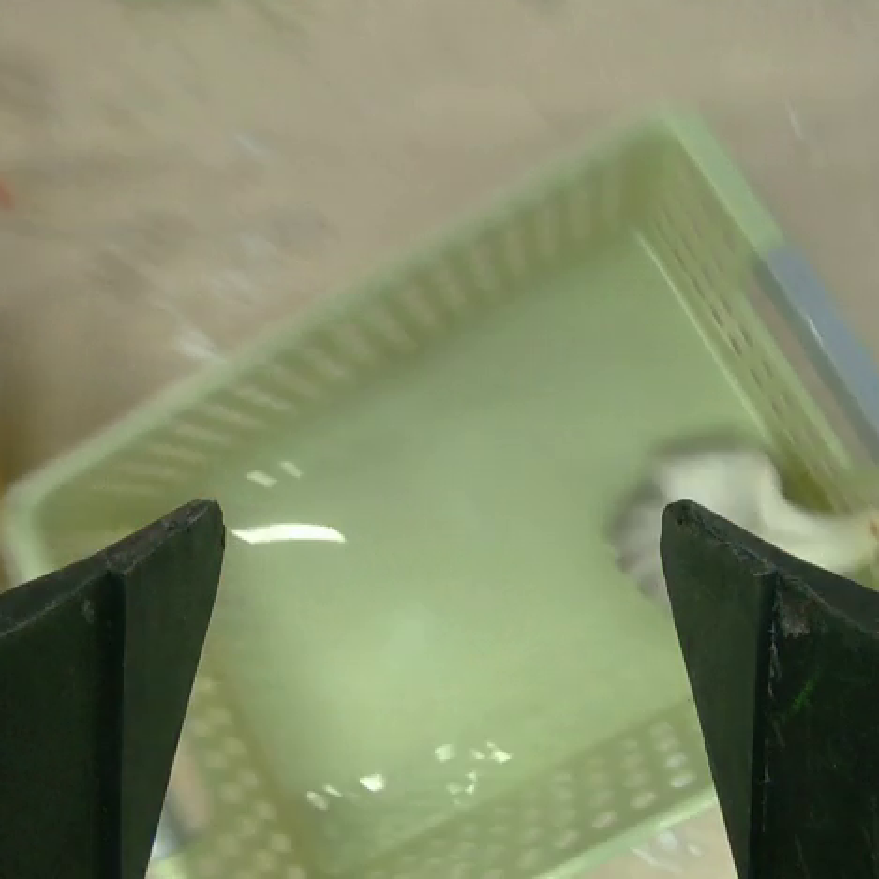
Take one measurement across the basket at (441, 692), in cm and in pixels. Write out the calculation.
Real size: about 21.2 cm
Edges: (337, 301), (643, 836)
Apparent size = sqrt((643 - 337)^2 + (836 - 301)^2) = 616 px
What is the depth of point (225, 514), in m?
0.35
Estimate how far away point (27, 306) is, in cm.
38.5
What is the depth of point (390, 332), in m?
0.32
